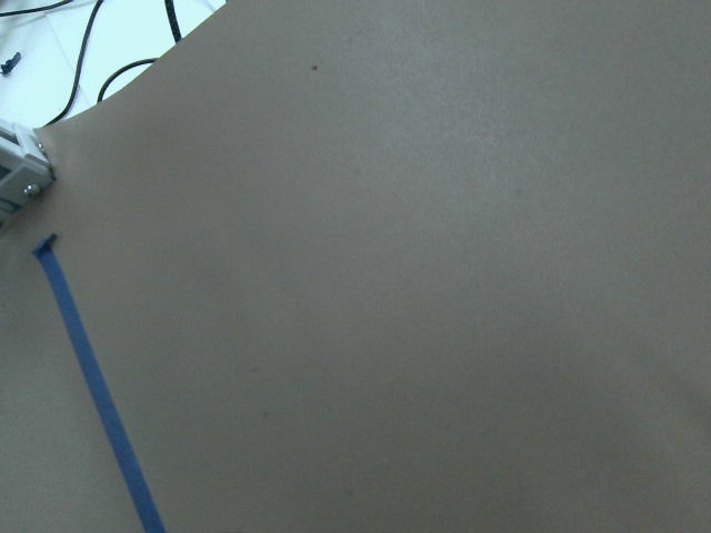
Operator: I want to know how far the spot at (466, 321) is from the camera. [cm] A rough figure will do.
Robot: Estimated at 22 cm.
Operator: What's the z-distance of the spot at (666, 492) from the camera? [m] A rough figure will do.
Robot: Depth: 0.19 m.
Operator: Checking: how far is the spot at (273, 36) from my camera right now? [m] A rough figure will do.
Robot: Maybe 0.29 m.
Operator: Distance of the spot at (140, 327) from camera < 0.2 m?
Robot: nope
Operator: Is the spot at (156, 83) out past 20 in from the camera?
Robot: nope
